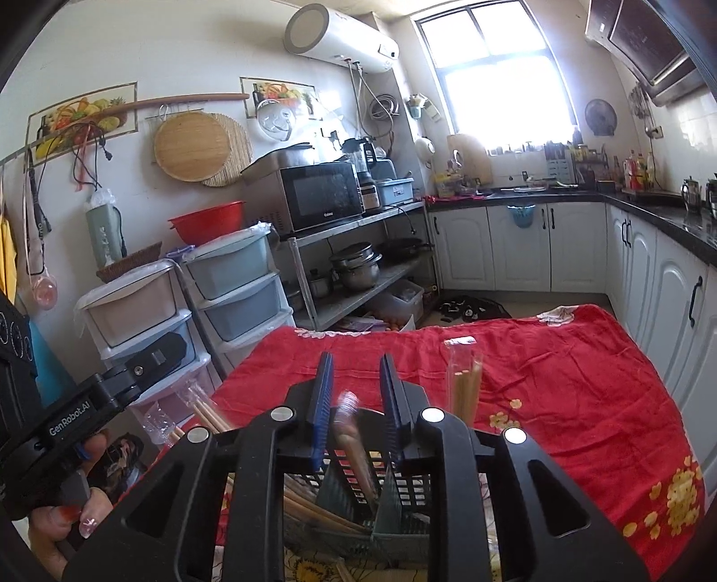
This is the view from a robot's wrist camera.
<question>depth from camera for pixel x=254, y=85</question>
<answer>~1.13 metres</answer>
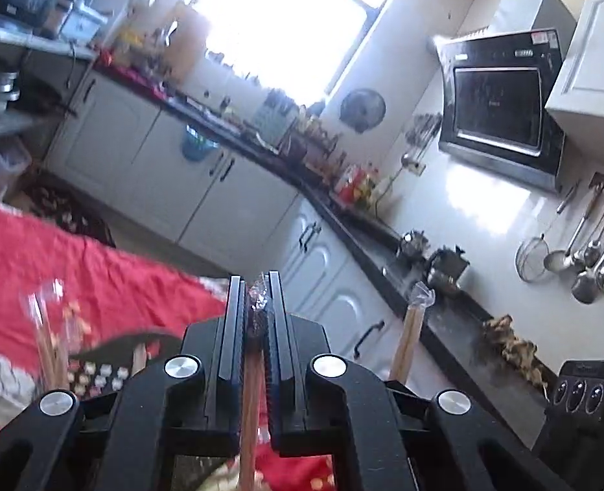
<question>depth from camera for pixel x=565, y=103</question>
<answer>~1.01 metres</answer>
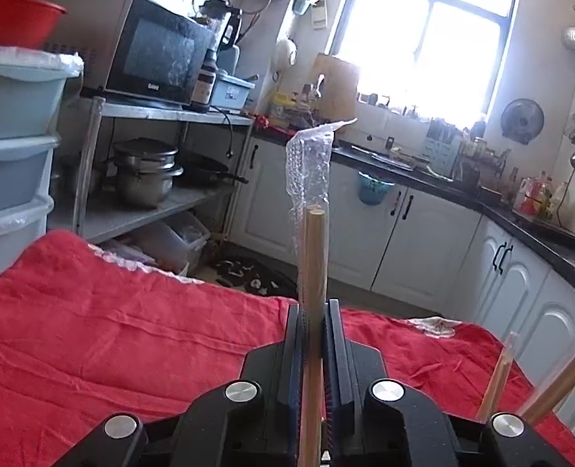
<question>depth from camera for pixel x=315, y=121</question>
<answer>~2.22 metres</answer>
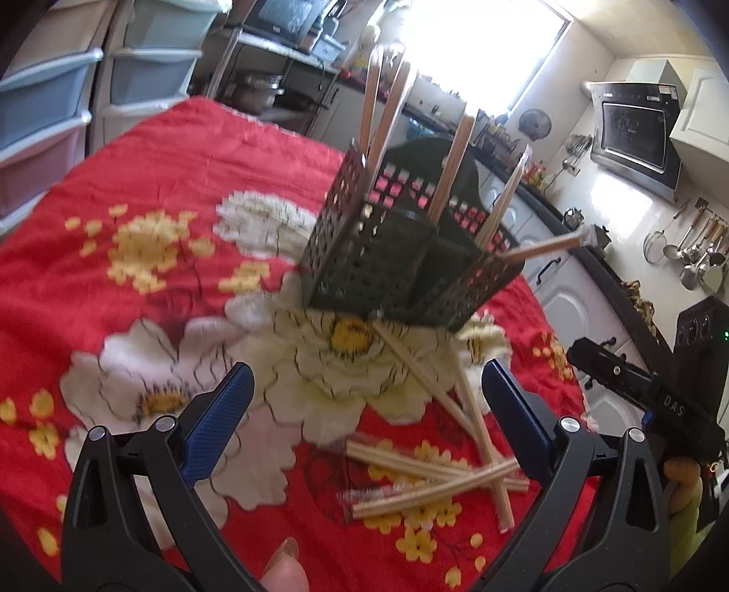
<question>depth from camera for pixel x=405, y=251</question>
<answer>~0.19 metres</answer>
